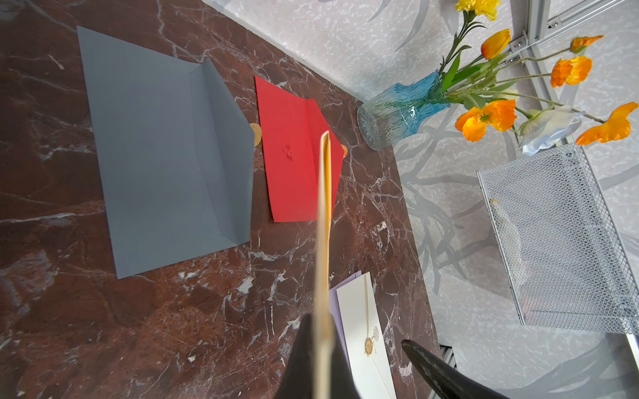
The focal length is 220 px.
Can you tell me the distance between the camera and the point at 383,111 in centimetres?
56.1

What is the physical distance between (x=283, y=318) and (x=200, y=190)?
18.3 cm

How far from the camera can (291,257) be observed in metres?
0.326

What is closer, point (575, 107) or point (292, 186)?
point (292, 186)

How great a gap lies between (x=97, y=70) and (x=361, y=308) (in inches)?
18.08

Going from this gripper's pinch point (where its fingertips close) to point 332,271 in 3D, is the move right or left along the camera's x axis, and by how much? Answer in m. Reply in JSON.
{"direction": "right", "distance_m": 0.025}

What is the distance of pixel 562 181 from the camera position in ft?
1.710

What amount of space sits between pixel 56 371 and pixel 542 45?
95.8cm

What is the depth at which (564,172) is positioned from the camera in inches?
20.34

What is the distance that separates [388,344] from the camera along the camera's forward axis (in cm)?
45.6

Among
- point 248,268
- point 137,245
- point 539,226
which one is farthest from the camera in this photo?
point 539,226

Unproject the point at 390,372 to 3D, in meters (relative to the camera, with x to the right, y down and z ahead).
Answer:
(0.138, 0.311, 0.427)

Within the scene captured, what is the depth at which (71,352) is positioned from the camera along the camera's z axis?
16.1 cm

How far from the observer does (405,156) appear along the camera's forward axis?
790 millimetres

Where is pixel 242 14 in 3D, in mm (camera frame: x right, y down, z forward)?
(-129, -295, 383)

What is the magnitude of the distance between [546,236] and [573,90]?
0.330 m

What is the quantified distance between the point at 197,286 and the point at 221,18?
1.160 ft

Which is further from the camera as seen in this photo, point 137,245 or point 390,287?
point 390,287

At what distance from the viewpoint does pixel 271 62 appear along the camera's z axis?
15.48 inches

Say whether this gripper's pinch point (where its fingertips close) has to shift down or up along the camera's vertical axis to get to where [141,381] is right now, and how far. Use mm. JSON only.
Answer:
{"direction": "down", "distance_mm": 91}

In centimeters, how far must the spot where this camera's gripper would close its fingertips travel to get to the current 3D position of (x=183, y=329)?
18.5

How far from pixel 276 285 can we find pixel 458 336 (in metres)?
0.678

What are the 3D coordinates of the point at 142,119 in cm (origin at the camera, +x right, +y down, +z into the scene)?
(-17.8, -7.5, 22.7)

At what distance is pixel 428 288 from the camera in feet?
2.417

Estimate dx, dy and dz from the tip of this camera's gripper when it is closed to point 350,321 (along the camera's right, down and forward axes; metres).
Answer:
(0.056, 0.145, 0.284)

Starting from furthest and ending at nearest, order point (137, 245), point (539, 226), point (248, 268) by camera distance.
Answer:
point (539, 226) > point (248, 268) > point (137, 245)
